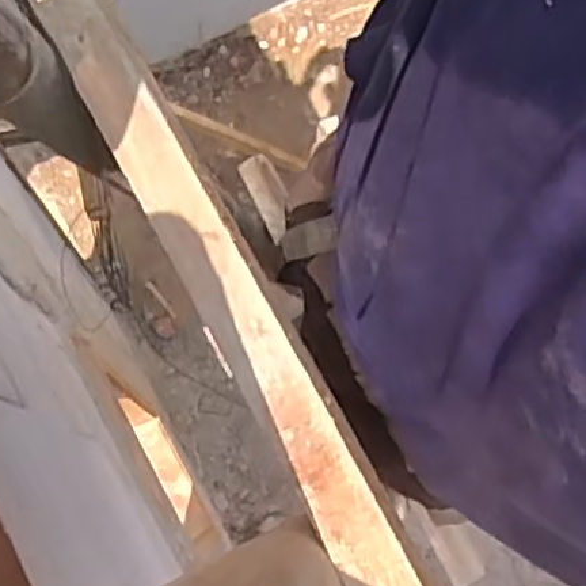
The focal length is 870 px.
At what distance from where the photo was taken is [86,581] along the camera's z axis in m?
1.272

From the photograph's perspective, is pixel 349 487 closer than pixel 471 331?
No

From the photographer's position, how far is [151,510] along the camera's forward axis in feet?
4.547

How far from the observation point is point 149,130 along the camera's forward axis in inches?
19.34

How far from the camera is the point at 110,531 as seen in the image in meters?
1.319

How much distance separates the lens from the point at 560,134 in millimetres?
249

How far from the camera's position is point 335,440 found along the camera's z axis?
461 millimetres

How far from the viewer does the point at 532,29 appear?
249 millimetres

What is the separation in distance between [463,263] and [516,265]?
43mm

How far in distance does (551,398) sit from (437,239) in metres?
0.095

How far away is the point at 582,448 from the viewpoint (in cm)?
26.8

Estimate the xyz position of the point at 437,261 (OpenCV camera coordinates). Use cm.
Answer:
(6.0, -1.3, 36.1)

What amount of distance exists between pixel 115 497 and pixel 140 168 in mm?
946

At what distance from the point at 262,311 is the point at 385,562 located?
149 mm

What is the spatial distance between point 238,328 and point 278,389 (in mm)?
41

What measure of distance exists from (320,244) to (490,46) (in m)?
0.327

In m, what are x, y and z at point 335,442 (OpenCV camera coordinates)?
(0.023, 0.080, 0.460)

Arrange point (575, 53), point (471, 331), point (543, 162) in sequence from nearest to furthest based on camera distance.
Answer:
1. point (575, 53)
2. point (543, 162)
3. point (471, 331)

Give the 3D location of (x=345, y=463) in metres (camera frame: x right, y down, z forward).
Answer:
(0.028, 0.091, 0.459)

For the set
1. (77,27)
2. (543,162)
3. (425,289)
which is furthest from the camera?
(77,27)

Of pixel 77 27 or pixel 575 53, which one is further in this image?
pixel 77 27

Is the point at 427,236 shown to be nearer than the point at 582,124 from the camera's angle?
No

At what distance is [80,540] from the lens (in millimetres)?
1286
